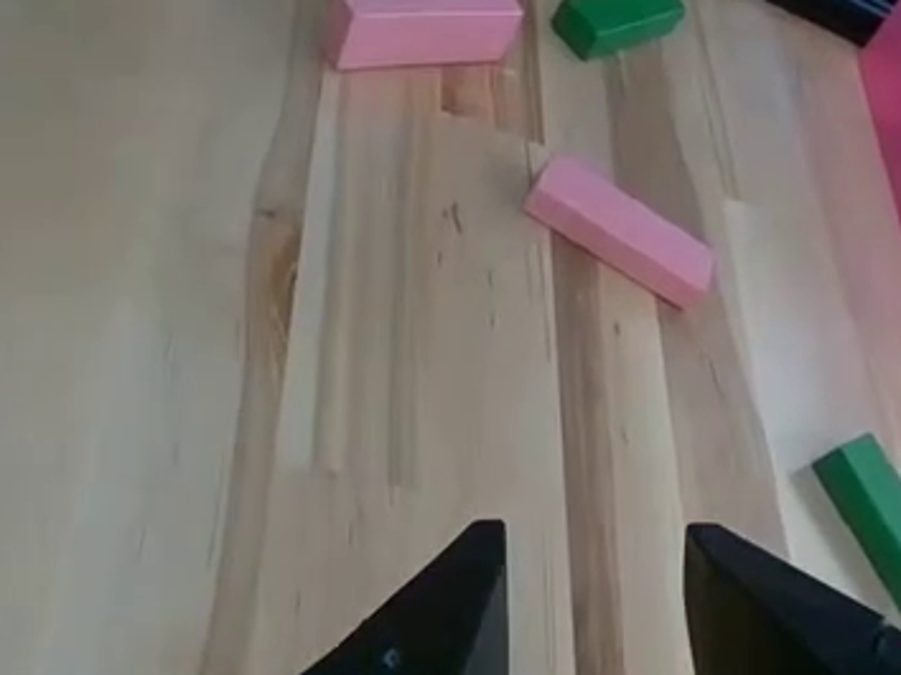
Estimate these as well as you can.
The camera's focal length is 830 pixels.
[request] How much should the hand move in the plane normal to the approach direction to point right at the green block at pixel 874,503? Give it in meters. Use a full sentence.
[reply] The in-plane displacement from the gripper axis to the green block at pixel 874,503 amounts to 0.110 meters to the right and 0.080 meters down.
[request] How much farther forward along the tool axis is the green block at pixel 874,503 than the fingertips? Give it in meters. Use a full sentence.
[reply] The remaining forward travel before the fingers are even with the green block at pixel 874,503 is 0.173 meters.
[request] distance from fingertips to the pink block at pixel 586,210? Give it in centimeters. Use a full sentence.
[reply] The pink block at pixel 586,210 is located 21.3 centimeters from the end effector's fingertips.
